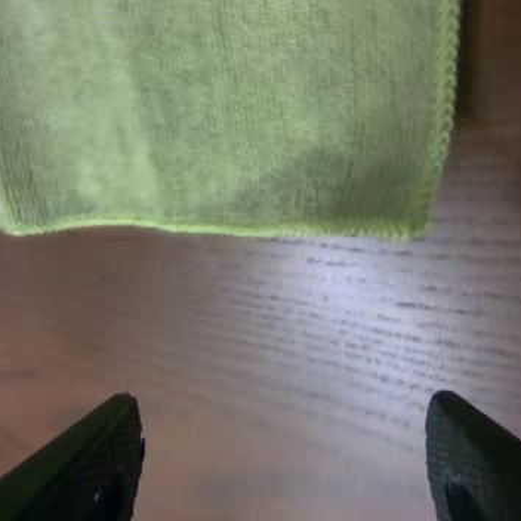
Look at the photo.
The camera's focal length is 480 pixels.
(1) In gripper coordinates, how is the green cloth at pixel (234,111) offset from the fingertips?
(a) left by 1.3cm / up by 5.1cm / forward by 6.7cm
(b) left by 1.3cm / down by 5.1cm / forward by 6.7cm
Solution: a
